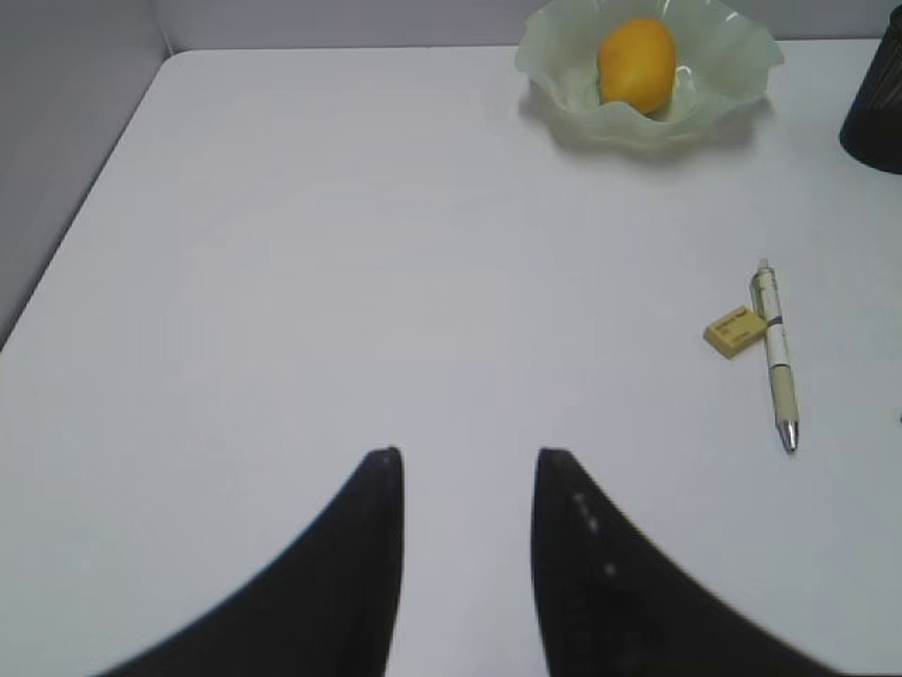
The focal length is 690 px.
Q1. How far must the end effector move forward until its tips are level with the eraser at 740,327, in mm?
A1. about 296 millimeters

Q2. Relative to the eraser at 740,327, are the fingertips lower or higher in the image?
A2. lower

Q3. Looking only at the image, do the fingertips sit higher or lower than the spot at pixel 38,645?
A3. higher

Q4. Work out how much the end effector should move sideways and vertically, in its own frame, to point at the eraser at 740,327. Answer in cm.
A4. 17 centimeters right, then 9 centimeters down

